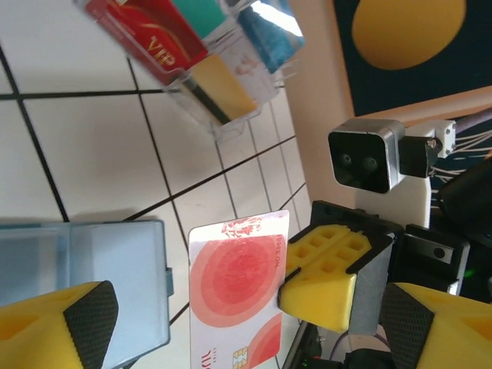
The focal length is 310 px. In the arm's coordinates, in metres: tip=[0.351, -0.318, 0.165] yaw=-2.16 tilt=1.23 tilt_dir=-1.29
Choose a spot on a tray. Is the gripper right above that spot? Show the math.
Tray: pixel (196, 54)
Spot straight below the gripper: (12, 294)
Gap right in the image ≈ 0.084 m
Gap up in the image ≈ 0.210 m
Image right, in the arm's axes = (cos(yaw), sin(yaw)) = (cos(-2.16), sin(-2.16)) = (-0.556, -0.831)
Image up, in the arm's axes = (-sin(yaw), cos(yaw)) = (0.831, -0.556)
Move = gap right × image right + gap up × image up = 0.084 × (-0.556, -0.831) + 0.210 × (0.831, -0.556) = (0.128, -0.187) m
Target = tip + move = (0.351, -0.318) + (0.128, -0.187) = (0.479, -0.505) m
Length of the move = √(0.128² + (-0.187)²) = 0.227 m
Lined up (within 0.02 m)? 0.227 ≥ 0.02, so no
